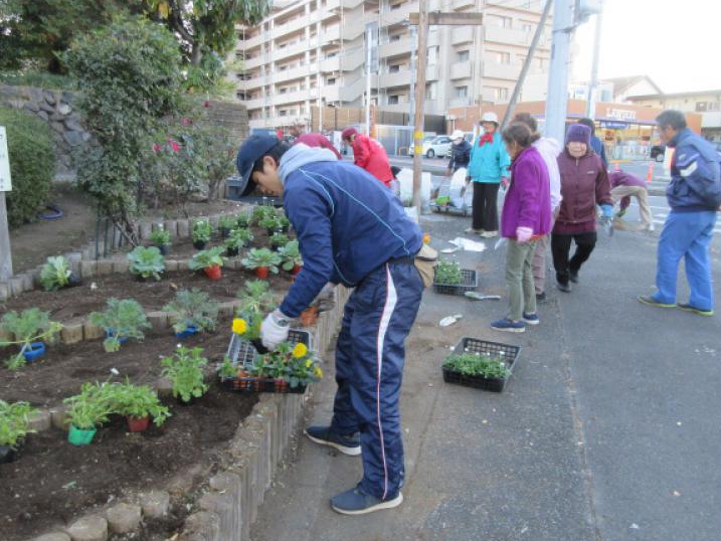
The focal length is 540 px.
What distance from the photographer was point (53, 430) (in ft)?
8.18

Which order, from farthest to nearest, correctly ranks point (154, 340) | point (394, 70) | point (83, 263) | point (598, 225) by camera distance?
point (394, 70), point (598, 225), point (83, 263), point (154, 340)

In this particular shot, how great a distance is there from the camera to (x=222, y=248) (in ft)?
17.1

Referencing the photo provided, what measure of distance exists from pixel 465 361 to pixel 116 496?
2399 millimetres

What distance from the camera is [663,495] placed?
267 centimetres

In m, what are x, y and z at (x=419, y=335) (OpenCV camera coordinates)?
(0.52, 0.57, 4.75)

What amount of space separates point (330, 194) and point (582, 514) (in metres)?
1.87

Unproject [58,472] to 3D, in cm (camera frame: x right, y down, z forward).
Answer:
(-124, 83, 221)

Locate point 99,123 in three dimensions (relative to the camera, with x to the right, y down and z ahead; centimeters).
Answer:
(-260, -146, 532)

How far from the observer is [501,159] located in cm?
810

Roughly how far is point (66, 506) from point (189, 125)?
18.6 feet

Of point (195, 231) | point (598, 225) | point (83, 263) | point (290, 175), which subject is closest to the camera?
point (290, 175)

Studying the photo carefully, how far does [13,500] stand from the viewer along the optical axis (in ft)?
6.67

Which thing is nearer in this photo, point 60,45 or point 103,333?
point 103,333

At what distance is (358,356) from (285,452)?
85cm

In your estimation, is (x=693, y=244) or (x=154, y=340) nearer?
(x=154, y=340)

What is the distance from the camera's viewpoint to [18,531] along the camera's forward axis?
187 cm

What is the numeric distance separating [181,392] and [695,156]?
5005 mm

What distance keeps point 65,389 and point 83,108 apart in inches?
138

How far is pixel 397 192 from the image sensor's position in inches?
353

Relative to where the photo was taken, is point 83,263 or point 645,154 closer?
point 83,263

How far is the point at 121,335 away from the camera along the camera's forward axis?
11.3ft

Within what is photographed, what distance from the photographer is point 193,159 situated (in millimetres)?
6633
